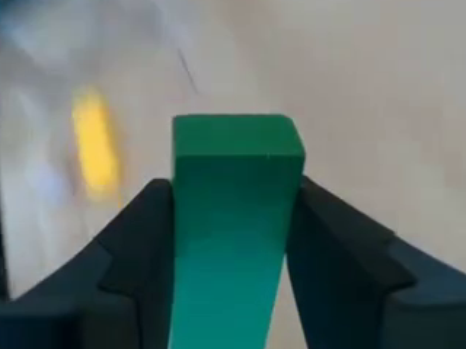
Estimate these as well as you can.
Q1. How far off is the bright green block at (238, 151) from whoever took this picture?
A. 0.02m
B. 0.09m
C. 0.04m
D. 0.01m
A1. B

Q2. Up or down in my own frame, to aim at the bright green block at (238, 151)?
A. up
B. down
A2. A

